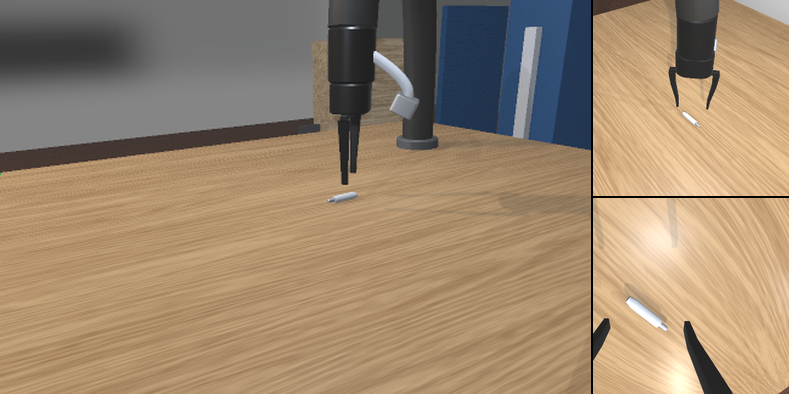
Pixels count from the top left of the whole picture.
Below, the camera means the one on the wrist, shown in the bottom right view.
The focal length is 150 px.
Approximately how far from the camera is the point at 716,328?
16.9 centimetres

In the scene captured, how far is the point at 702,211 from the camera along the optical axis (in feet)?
0.371

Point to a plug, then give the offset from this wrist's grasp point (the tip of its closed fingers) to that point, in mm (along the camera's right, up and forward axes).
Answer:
[646,313], offset (-8, 7, 25)

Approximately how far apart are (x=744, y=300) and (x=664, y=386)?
0.576ft

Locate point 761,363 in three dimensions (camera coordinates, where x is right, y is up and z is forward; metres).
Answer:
(0.126, -0.115, 0.226)

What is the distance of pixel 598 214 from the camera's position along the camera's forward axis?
0.313 feet

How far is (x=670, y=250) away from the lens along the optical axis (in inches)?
4.81

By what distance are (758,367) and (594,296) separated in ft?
0.893

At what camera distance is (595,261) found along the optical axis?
0.112 m

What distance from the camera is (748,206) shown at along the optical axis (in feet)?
0.383

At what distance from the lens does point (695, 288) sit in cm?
14.2

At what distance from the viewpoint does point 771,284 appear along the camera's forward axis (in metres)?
0.157

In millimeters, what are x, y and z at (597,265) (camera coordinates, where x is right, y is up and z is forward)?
(-83, 28, 114)

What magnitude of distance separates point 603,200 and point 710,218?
0.306ft
